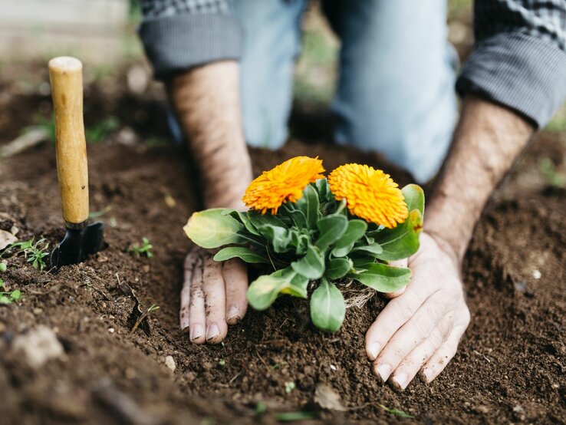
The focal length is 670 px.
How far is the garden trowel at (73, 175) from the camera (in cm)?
47.8
